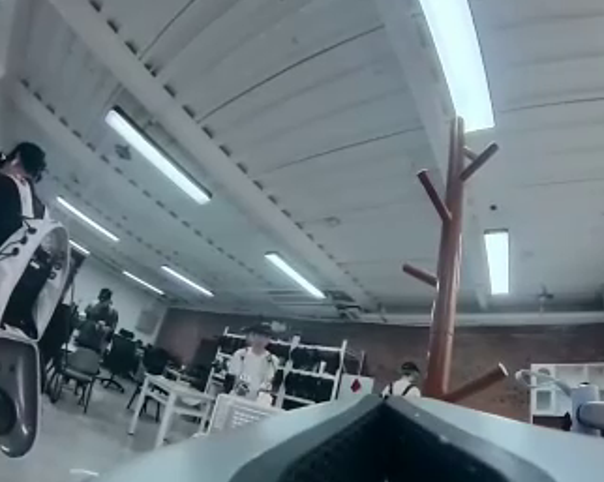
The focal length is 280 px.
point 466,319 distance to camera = 3.6m
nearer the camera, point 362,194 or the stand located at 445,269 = The stand located at 445,269
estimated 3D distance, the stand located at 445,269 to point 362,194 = 2.4m
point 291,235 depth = 3.6m
